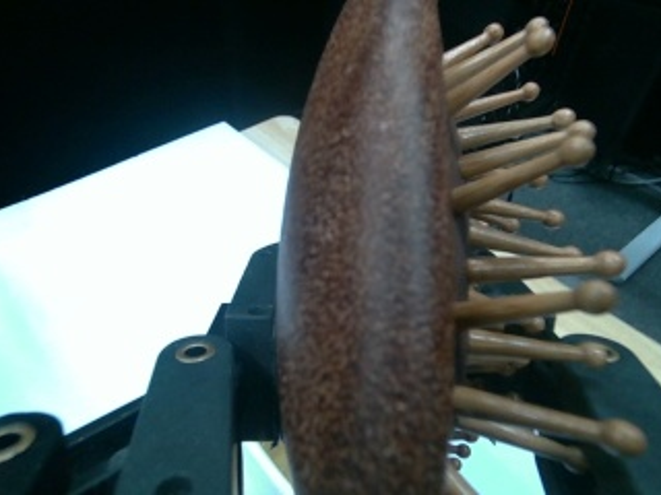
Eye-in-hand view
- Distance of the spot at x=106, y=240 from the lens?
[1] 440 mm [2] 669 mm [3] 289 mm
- [1] 440 mm
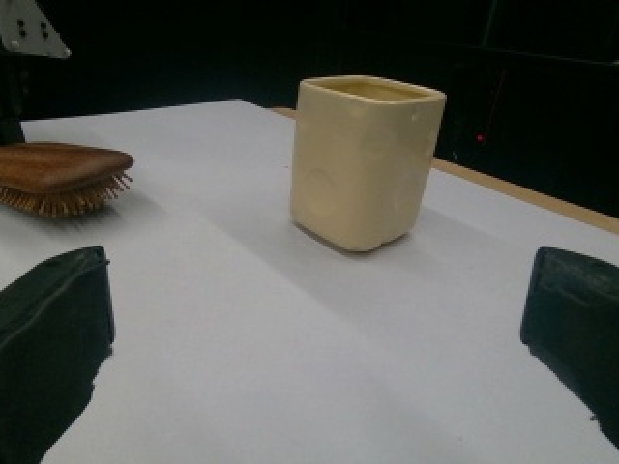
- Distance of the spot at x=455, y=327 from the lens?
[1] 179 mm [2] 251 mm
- [2] 251 mm
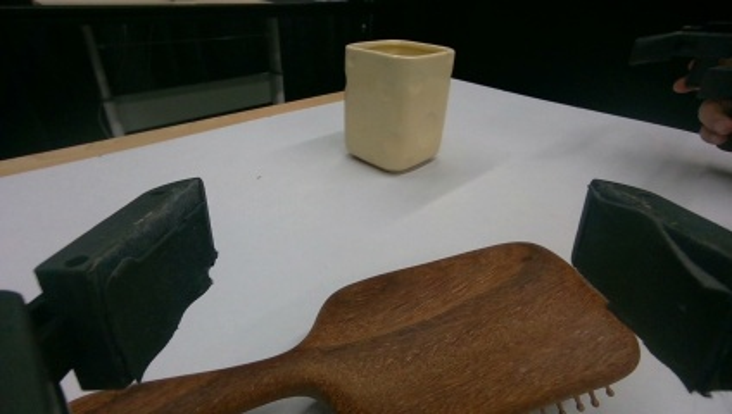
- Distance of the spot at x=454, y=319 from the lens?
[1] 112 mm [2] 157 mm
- [2] 157 mm
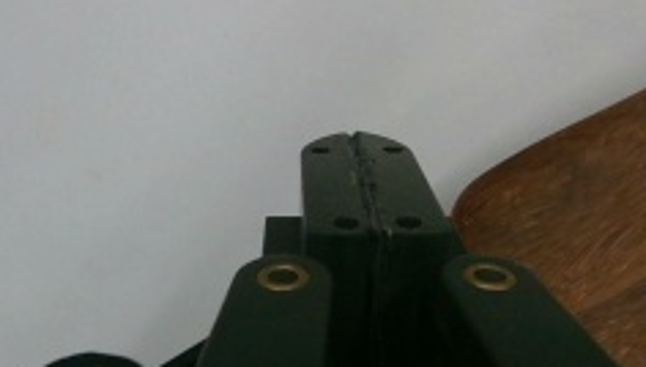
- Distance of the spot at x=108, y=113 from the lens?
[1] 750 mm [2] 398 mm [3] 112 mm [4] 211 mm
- [4] 211 mm
